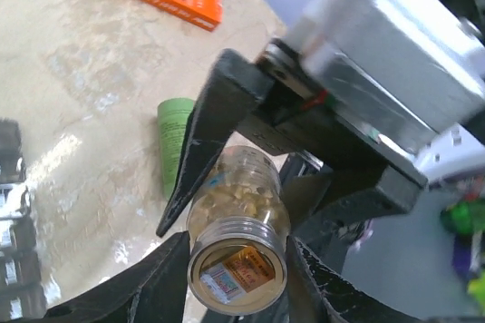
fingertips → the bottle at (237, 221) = 11 mm.
